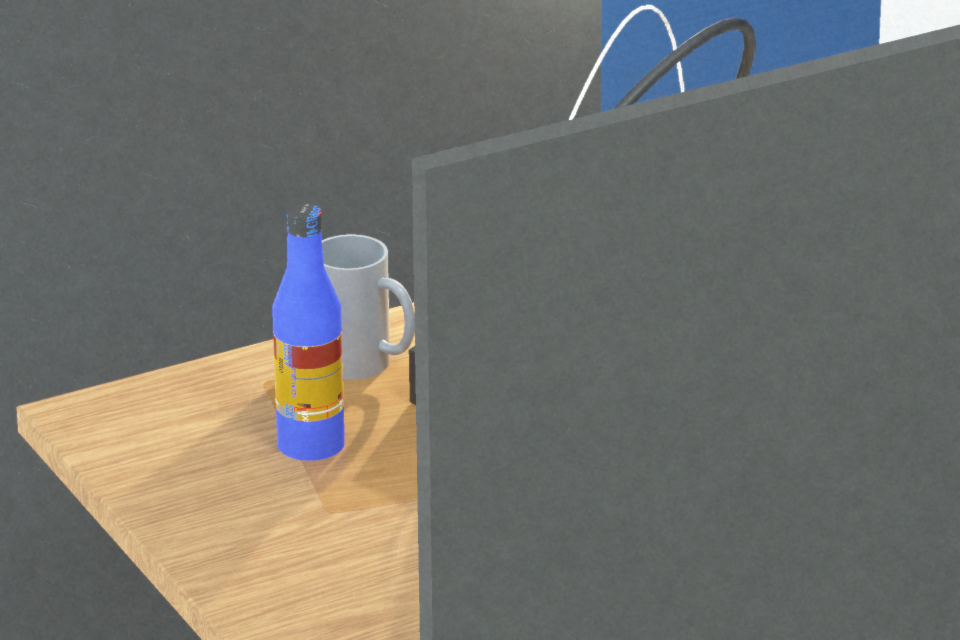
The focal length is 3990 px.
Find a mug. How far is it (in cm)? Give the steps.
Pixel: (365, 303)
Opposite edges: (360, 235), (383, 370)
Apparent size = sqrt((383 - 360)^2 + (370 - 235)^2) = 137 px
True size: about 12.6 cm
Distance = focal length * true size / apparent size = 3990 * 12.6 / 137 = 367.0 cm
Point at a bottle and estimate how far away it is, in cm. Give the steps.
Pixel: (308, 346)
Opposite edges: (273, 333), (341, 331)
Apparent size = sqrt((341 - 273)^2 + (333 - 331)^2) = 68 px
True size: about 5.9 cm
Distance = focal length * true size / apparent size = 3990 * 5.9 / 68 = 346.2 cm
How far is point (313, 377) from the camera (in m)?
3.478
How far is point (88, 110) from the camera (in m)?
3.763
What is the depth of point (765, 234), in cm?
284.6
